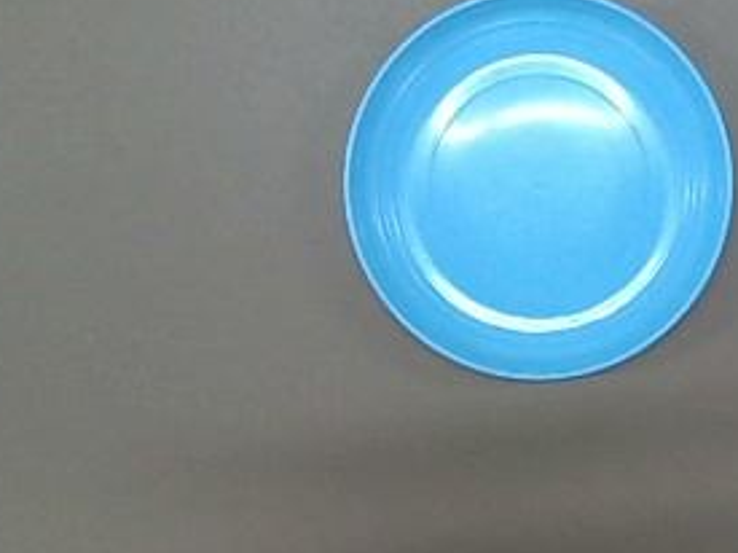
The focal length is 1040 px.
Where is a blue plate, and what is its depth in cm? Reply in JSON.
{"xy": [538, 162], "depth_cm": 54.4}
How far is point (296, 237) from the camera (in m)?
0.555
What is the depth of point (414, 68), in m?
0.526
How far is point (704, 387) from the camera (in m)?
0.566
